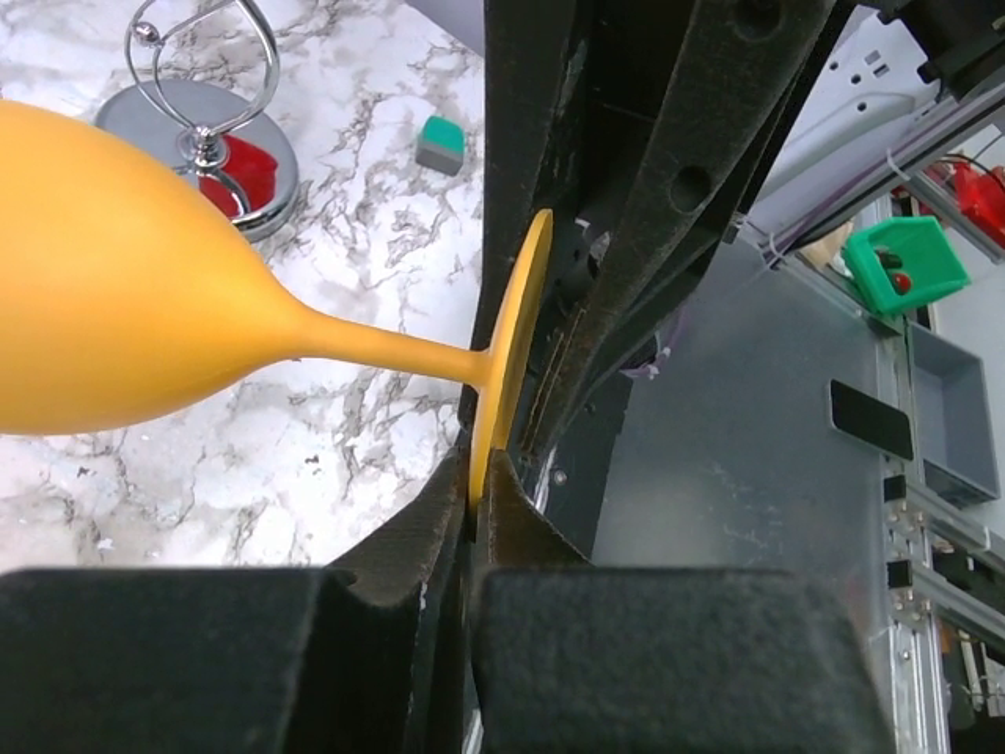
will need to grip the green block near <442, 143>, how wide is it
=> Roughly 48 mm
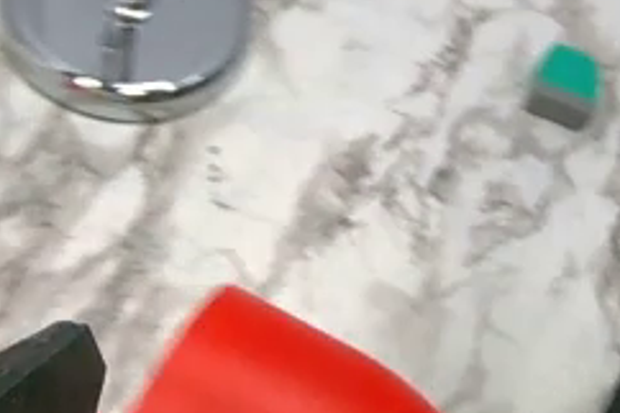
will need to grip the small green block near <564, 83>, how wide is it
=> Roughly 48 mm
